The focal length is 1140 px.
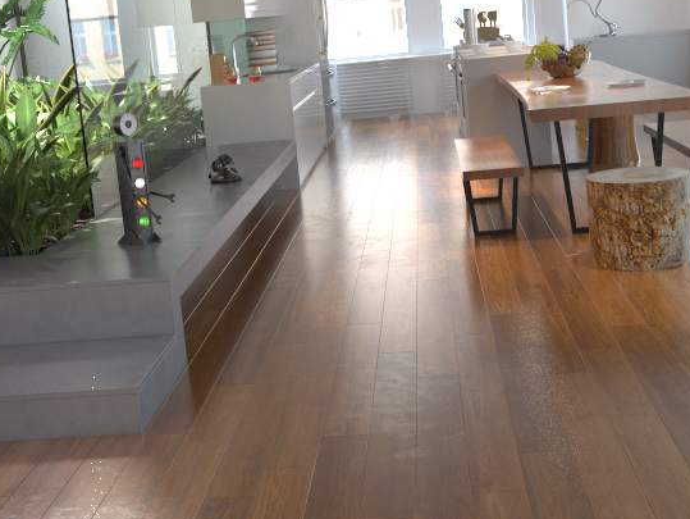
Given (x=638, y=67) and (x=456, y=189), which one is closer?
(x=456, y=189)

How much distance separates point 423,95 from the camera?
1328cm

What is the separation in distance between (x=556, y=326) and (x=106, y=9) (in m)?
3.08

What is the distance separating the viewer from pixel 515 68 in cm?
837

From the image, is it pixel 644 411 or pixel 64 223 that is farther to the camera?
pixel 64 223

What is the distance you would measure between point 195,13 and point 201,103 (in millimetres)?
659

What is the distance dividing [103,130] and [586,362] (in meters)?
2.96

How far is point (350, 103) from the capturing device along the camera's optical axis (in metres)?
13.2

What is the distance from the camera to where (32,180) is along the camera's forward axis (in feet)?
17.2

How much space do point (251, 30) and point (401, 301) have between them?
6.29 m

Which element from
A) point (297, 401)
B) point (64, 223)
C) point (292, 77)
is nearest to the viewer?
point (297, 401)

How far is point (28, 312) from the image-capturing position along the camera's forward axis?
4214 millimetres

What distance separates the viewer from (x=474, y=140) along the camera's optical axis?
716 centimetres

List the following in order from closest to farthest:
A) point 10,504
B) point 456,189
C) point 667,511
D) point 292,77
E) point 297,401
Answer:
point 667,511 → point 10,504 → point 297,401 → point 456,189 → point 292,77

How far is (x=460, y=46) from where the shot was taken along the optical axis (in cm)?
1072

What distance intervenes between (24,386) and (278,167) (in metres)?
3.76

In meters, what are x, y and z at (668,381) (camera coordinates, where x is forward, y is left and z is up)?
(3.70, -1.04, -0.39)

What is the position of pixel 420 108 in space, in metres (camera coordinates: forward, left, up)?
(13.31, -0.89, 1.78)

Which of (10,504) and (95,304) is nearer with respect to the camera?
(10,504)

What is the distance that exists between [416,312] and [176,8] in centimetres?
383

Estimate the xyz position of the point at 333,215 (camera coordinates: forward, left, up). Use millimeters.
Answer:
(7166, 74, 277)

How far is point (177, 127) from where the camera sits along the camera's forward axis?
24.7 ft

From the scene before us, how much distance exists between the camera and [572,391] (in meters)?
3.68
